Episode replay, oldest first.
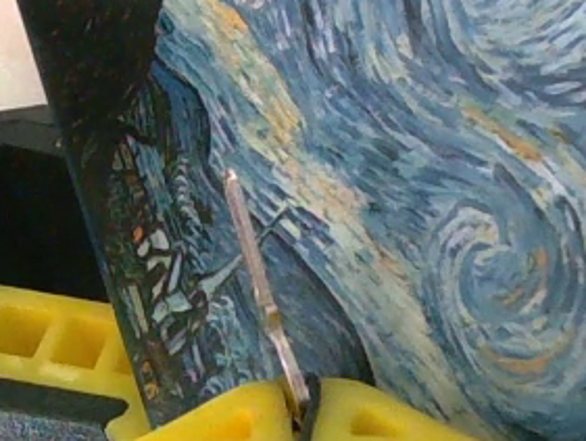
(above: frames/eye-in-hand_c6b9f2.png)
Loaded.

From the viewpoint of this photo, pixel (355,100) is 97 millimetres away.
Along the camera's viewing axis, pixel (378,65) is 95 millimetres out.
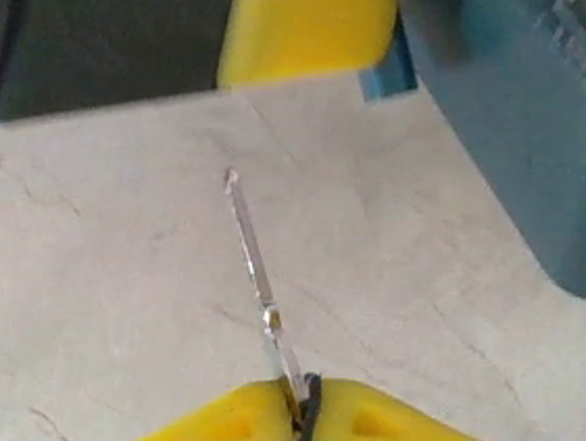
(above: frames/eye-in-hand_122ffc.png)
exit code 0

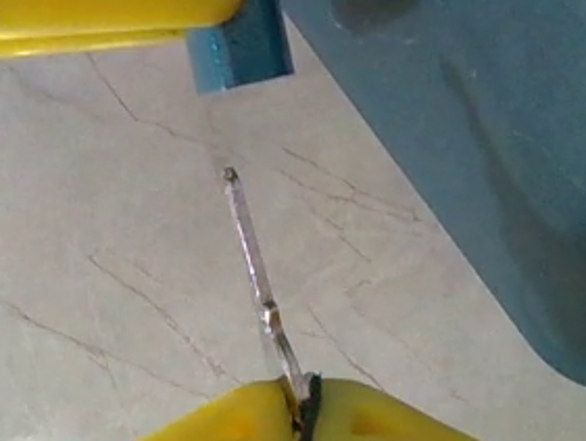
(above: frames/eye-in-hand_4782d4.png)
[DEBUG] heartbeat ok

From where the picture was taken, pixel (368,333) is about 157 millimetres away.
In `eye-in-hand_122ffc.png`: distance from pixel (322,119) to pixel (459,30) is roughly 106 millimetres
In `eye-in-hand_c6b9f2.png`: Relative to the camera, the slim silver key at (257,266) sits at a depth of 107 millimetres.
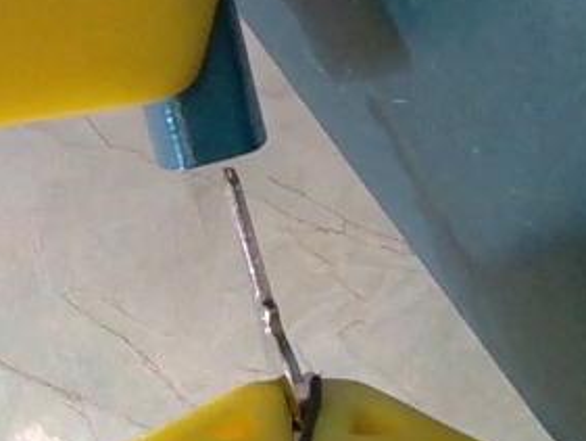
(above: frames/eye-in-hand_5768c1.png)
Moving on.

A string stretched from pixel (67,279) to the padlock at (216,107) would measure 106 millimetres.
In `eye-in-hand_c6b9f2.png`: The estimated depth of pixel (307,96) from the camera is 103 millimetres.
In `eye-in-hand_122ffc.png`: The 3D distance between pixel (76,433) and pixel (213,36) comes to 181 millimetres.
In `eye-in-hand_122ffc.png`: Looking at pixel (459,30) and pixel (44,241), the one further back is pixel (44,241).
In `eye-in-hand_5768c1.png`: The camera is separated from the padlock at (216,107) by 71 millimetres.
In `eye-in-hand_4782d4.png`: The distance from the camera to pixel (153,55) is 182 millimetres.
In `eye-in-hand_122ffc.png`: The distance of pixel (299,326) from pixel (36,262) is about 108 millimetres.
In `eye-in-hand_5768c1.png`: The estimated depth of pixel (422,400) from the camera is 142 millimetres.
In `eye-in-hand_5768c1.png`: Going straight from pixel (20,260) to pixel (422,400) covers 87 millimetres.
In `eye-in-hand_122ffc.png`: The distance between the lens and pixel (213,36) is 127 millimetres.
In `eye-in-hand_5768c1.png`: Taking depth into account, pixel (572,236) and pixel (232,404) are 41 millimetres apart.
